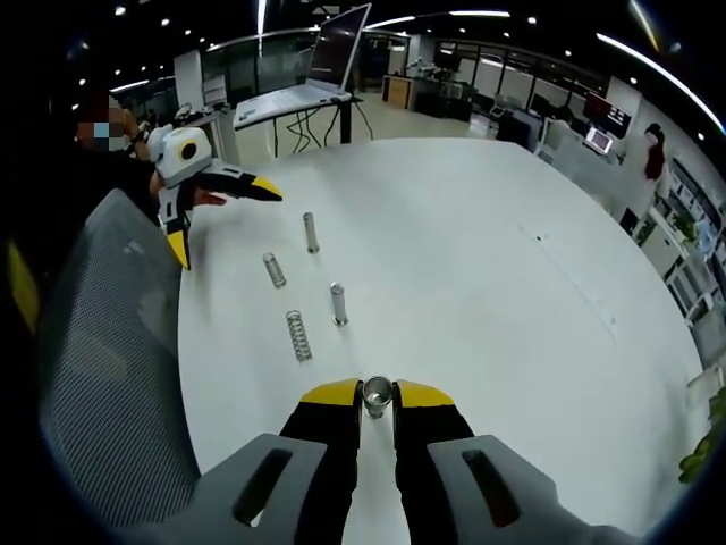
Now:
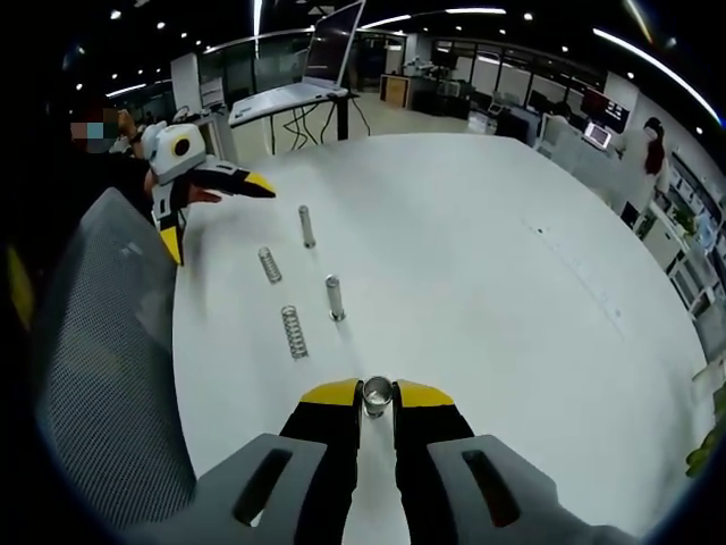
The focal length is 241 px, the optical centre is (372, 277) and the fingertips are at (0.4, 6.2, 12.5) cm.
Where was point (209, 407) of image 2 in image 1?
[215, 408]
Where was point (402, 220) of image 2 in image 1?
[403, 227]
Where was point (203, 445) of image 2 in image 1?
[208, 446]
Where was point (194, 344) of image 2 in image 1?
[200, 346]
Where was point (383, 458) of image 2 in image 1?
[383, 458]
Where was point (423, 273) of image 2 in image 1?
[424, 279]
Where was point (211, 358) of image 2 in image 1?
[217, 360]
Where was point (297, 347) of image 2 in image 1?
[302, 350]
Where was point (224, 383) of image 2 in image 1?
[229, 385]
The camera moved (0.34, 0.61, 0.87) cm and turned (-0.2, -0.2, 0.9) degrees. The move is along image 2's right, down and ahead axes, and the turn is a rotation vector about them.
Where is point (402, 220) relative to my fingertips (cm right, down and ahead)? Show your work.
In image 1: (403, 227)
Lens distortion: small
With the camera's turn undone = (403, 227) rotated by (0.2, 0.2, -0.9) degrees = (403, 226)
Disparity in y = 226 − 220 = 6 px, too small to triangulate
Estimated depth ≈ 34.6 cm
Right of the camera ≈ 4.4 cm
Down from the camera ≈ -8.4 cm
From the fingertips = (right, down, depth) − fingertips = (4.4, -8.4, 34.6) − (0.4, 6.2, 12.5) = (4.0, -14.6, 22.1) cm
Between the fingers? no
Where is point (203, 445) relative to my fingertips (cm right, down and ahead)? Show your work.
In image 1: (208, 446)
Lens distortion: too large to triangulate
Estimated depth ≈ 14.1 cm
Right of the camera ≈ -15.8 cm
Down from the camera ≈ 15.8 cm
From the fingertips = (right, down, depth) − fingertips = (-15.8, 15.8, 14.1) − (0.4, 6.2, 12.5) = (-16.2, 9.6, 1.6) cm
Between the fingers? no
